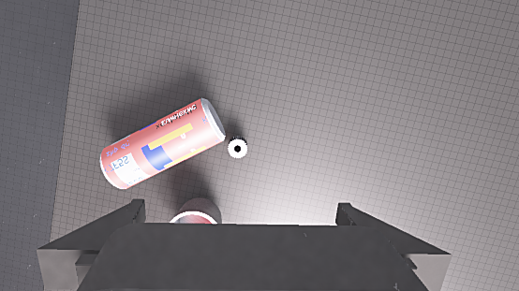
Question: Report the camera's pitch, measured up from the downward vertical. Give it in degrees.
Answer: 12 degrees

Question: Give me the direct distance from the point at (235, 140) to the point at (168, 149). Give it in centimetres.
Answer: 7.5 centimetres

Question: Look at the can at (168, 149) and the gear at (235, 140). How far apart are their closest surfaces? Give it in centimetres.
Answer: 0.8 centimetres

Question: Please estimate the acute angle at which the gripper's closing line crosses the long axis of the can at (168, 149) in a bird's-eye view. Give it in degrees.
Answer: 28 degrees

